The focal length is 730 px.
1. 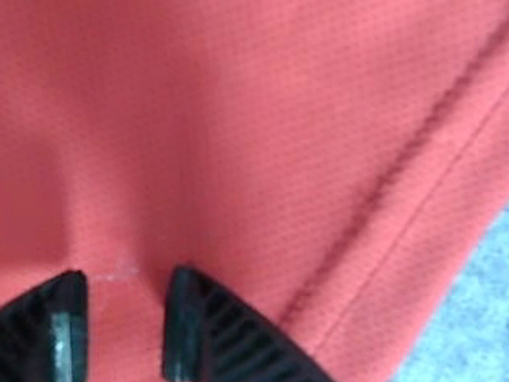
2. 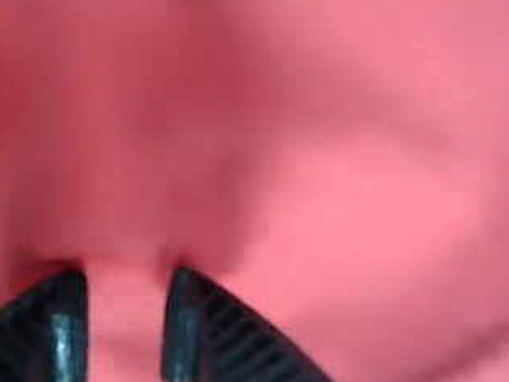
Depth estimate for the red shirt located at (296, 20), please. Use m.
Approx. 0.129 m
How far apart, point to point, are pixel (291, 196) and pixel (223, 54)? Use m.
Approx. 0.029 m
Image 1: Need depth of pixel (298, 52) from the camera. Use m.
Approx. 0.124 m
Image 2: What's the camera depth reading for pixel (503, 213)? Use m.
Approx. 0.143 m
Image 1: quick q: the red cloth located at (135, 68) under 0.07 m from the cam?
No
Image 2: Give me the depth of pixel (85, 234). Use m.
Approx. 0.132 m
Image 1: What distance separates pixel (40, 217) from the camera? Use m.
Approx. 0.129 m
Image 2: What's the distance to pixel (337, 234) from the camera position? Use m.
Approx. 0.141 m
